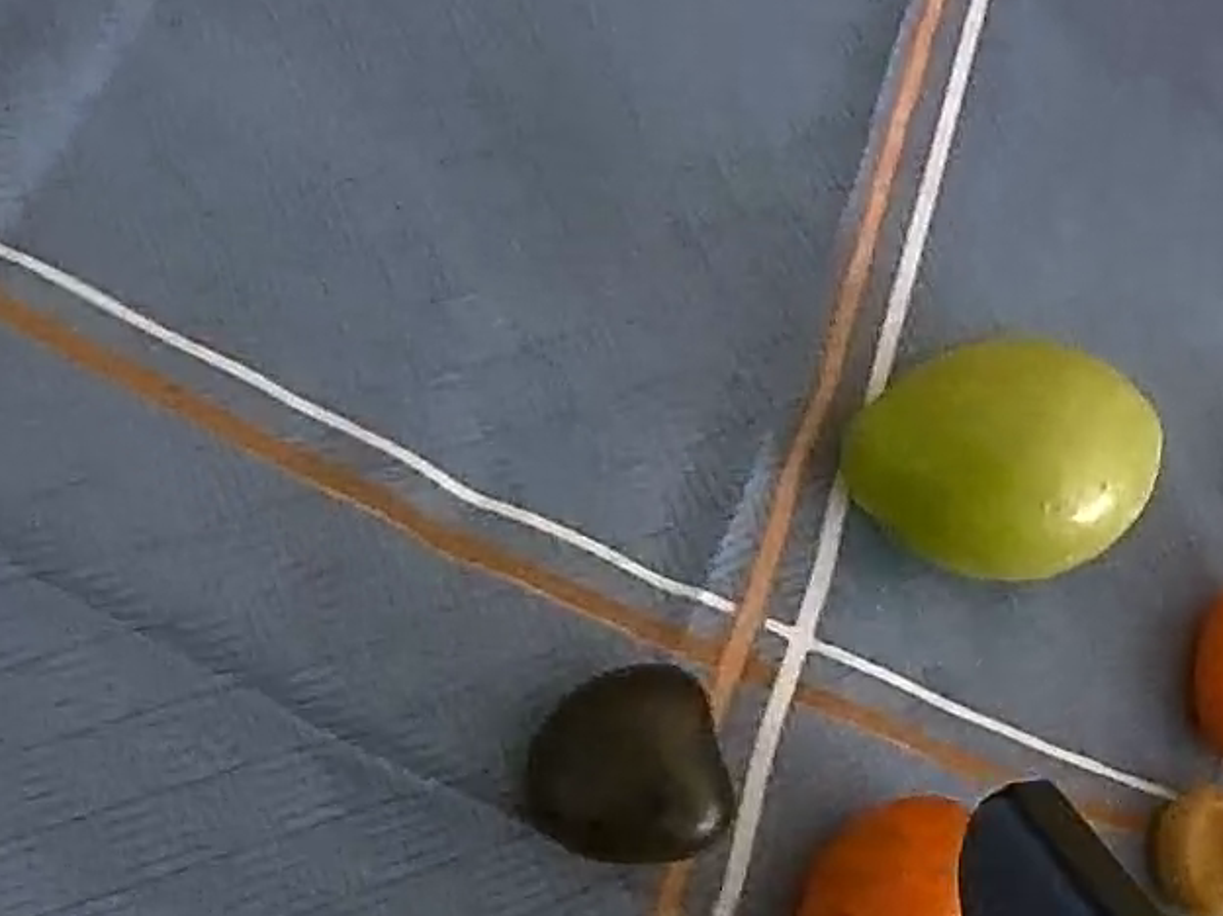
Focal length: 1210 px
Q1. depth of the green fruit at 1000,458
(Unit: cm)
A1. That's 15.9 centimetres.

Q2. From this vantage point, how far off is the dark round fruit at 621,778, in cm?
A2. Its depth is about 14.7 centimetres.

Q3. Hey, how wide's the dark round fruit at 621,778, in cm?
A3. The dark round fruit at 621,778: about 2.6 centimetres.

